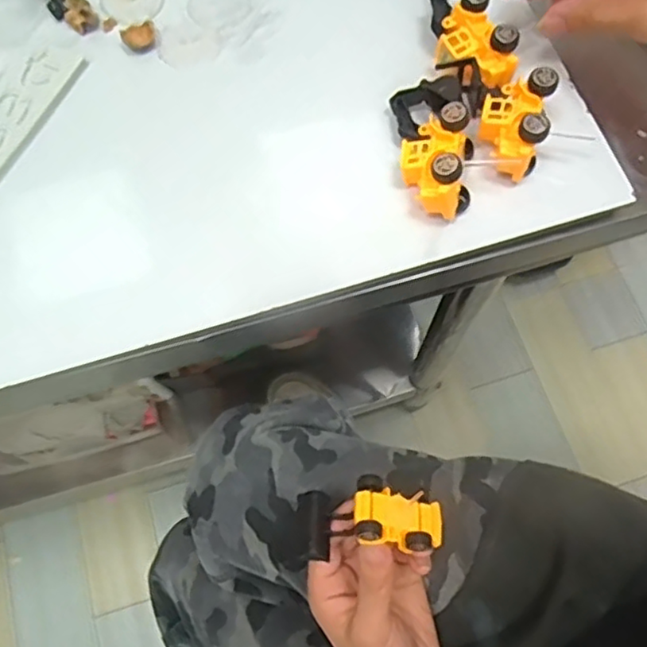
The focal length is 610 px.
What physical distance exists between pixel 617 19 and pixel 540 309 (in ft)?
2.841

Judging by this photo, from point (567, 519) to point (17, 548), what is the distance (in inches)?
34.56

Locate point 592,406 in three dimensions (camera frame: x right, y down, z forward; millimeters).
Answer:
(473, 146, 1074)

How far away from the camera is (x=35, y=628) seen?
960 mm

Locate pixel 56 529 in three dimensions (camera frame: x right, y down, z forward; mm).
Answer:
(-424, 327, 986)

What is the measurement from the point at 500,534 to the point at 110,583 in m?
0.768

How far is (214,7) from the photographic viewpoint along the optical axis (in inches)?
15.05

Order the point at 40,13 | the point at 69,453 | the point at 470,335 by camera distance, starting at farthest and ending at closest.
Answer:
the point at 470,335, the point at 69,453, the point at 40,13

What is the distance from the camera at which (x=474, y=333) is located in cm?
108.4

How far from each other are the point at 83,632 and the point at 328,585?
29.06 inches

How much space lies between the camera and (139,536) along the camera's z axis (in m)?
1.021

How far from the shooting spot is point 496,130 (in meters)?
0.330

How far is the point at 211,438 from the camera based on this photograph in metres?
0.473

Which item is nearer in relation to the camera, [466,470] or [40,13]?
[40,13]

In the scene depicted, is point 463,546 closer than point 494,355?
Yes

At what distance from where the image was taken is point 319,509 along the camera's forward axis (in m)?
0.381

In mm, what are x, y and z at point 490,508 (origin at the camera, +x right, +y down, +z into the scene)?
(121, 134, 445)

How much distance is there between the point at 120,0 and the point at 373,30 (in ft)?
0.523

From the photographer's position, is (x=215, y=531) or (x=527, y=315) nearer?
(x=215, y=531)

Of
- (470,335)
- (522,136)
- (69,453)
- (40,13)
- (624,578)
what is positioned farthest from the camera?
(470,335)

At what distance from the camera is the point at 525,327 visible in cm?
111.7

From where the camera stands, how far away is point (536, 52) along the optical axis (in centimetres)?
37.5

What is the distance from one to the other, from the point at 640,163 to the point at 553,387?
78.1 centimetres
